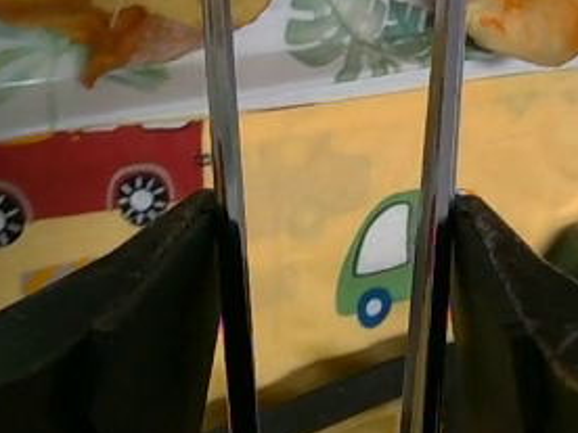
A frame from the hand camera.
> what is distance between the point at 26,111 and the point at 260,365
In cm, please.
13.7 cm
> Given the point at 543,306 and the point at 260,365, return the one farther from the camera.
the point at 260,365
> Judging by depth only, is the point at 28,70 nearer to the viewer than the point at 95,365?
no
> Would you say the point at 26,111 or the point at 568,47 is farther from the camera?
the point at 568,47
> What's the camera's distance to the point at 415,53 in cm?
32.8 cm
